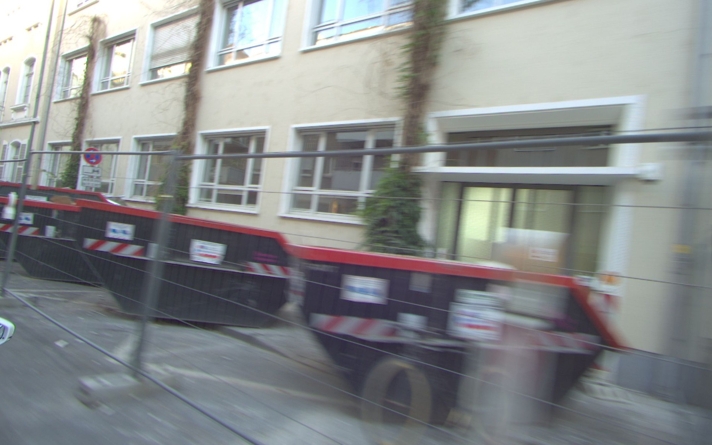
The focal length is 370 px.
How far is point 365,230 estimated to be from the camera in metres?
7.56

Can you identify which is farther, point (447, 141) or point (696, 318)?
point (696, 318)

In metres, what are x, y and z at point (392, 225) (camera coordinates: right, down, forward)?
(0.63, -0.13, 6.62)

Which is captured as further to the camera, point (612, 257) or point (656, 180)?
point (612, 257)

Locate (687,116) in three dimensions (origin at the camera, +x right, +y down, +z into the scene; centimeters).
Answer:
(105, -36, 117)

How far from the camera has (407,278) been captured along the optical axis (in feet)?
10.7

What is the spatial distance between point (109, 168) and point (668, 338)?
18902 millimetres

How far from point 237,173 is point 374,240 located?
7.73m

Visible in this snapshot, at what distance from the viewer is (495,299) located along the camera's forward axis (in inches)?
138

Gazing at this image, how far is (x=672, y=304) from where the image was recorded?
4.85m

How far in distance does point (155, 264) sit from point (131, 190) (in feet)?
30.0

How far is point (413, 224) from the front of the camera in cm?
675

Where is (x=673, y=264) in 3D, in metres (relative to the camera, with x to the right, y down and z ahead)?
(4.28, 0.42, 4.95)

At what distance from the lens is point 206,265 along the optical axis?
5390 millimetres

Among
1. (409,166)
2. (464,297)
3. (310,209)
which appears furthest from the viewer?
(310,209)

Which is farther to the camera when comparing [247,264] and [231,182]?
[231,182]

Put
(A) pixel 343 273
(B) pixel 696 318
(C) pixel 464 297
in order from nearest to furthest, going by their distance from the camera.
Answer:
1. (A) pixel 343 273
2. (C) pixel 464 297
3. (B) pixel 696 318

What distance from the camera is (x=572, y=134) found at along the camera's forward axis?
1344 mm

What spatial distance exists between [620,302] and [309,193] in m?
6.25

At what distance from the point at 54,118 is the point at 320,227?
52.2ft

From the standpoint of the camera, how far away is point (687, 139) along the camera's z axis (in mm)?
1271

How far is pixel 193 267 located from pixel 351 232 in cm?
332

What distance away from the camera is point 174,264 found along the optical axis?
17.1 feet
